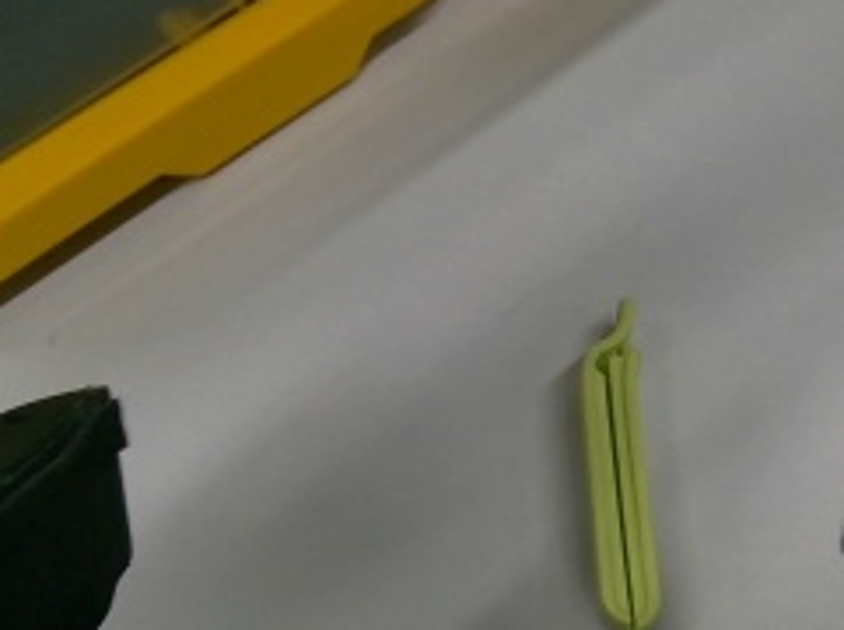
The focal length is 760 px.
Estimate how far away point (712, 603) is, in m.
0.142
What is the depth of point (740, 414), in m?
0.156
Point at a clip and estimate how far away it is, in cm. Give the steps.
Pixel: (621, 488)
Edges: (584, 478), (647, 472)
Size in the image = √((647 - 584)² + (478 - 472)²) = 63 px
Actual size ≈ 1.2 cm
Depth = focal length × actual size / size in the image = 760 × 1.2 / 63 = 14.5 cm
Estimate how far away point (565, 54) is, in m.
0.199
